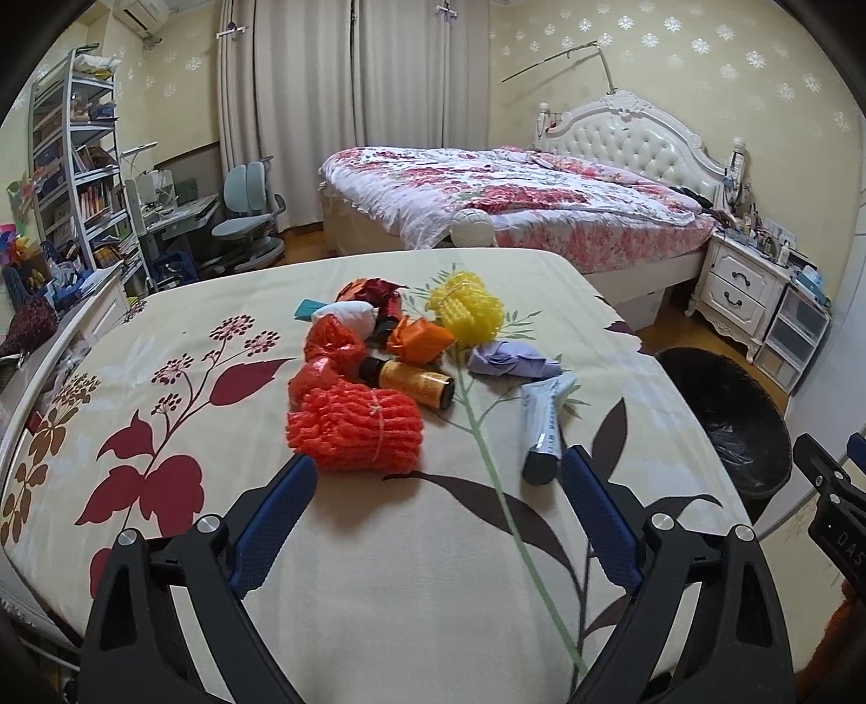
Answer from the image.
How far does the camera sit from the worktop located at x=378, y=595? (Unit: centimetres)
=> 13.9 cm.
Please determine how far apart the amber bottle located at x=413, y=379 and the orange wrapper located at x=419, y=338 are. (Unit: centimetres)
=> 2.9 cm.
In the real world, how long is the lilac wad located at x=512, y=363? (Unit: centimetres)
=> 7.5 cm.
